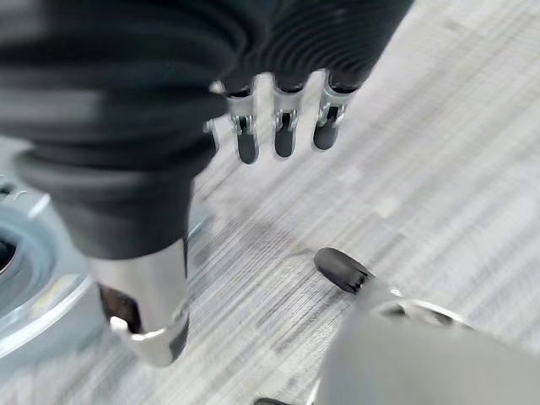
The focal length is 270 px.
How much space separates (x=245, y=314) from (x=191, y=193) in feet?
1.90

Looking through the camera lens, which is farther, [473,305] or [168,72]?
[473,305]

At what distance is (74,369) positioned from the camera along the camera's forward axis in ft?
2.20

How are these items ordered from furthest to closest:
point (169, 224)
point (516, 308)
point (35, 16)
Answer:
point (516, 308) → point (169, 224) → point (35, 16)

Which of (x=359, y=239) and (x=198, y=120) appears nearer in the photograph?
(x=198, y=120)

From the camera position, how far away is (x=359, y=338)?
0.756 ft

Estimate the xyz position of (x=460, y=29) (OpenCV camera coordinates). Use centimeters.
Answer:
(49.2, -45.2, 63.9)

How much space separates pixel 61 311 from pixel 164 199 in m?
0.53

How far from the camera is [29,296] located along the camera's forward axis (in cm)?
41.5

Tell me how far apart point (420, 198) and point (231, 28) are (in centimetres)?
65.6

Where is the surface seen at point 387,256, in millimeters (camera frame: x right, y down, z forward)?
(282, 88, 578)

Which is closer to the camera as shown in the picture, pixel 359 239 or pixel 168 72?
pixel 168 72

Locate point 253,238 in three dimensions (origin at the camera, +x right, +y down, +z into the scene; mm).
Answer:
(-9, 56, 647)

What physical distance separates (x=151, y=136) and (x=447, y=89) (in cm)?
78.2

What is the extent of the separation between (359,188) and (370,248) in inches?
5.47

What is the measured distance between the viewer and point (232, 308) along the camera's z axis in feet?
2.04

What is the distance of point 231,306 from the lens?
0.62 m

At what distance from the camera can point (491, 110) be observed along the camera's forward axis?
1.952 feet

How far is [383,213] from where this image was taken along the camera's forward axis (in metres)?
0.60

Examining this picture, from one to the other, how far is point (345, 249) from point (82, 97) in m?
0.60

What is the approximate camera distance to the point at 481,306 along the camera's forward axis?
0.53 metres

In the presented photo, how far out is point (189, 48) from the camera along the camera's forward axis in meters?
0.05

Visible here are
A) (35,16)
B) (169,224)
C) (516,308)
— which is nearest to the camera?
(35,16)
